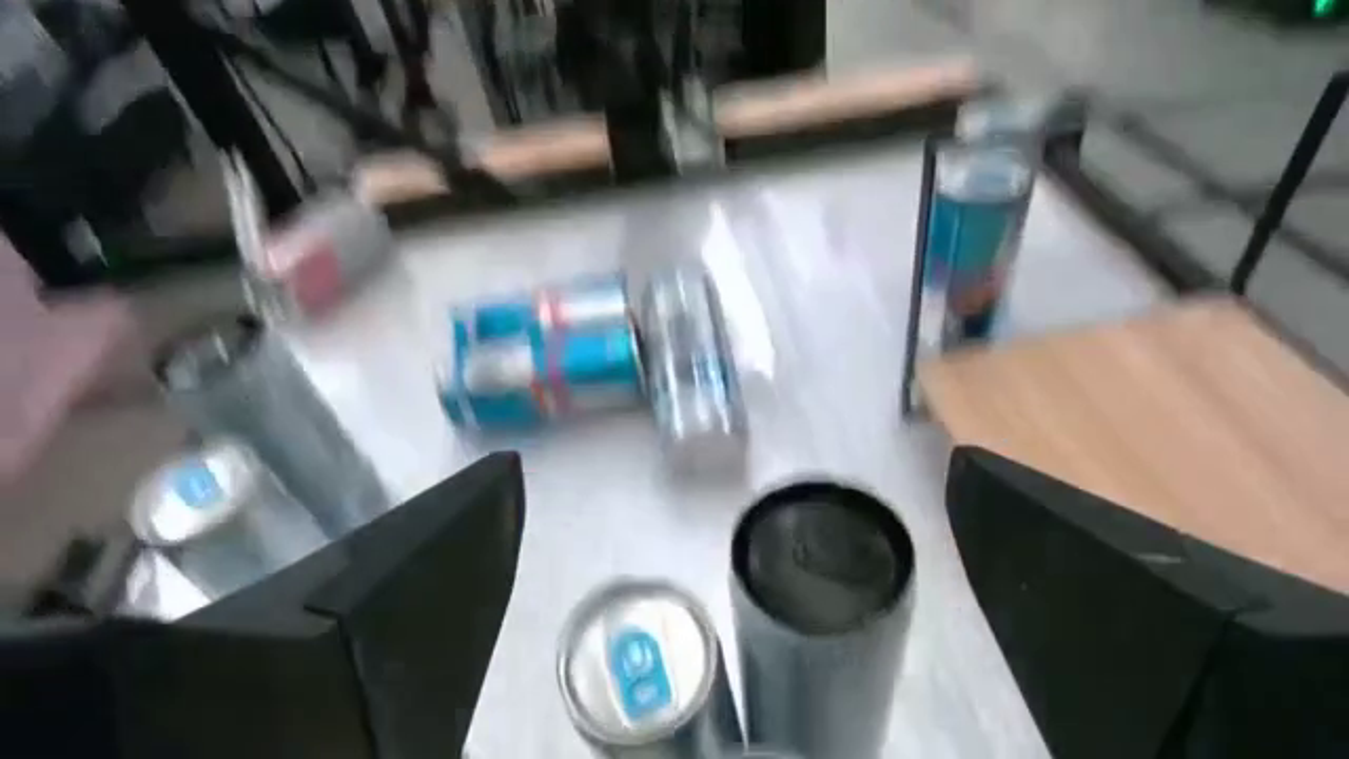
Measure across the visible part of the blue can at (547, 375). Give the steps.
Actual size ≈ 12.9 cm
Opposite edges: (448, 373), (641, 378)
Apparent size = √((641 − 448)² + (378 − 373)²) = 193 px
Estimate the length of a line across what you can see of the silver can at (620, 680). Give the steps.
Actual size ≈ 5.1 cm
Opposite edges: (564, 694), (722, 656)
Apparent size = √((722 − 564)² + (694 − 656)²) = 163 px
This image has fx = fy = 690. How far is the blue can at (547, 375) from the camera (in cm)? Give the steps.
Distance = focal length × actual size / apparent size = 690 × 12.9 / 193 = 46.1 cm
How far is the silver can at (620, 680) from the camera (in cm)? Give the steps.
Distance = focal length × actual size / apparent size = 690 × 5.1 / 163 = 21.6 cm
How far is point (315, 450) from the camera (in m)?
0.37
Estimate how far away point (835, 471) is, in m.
0.42
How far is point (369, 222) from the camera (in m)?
0.65
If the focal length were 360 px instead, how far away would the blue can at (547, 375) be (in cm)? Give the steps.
Distance = focal length × actual size / apparent size = 360 × 12.9 / 193 = 24.1 cm
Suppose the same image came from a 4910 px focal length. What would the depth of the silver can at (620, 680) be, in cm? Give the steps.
Distance = focal length × actual size / apparent size = 4910 × 5.1 / 163 = 153.6 cm
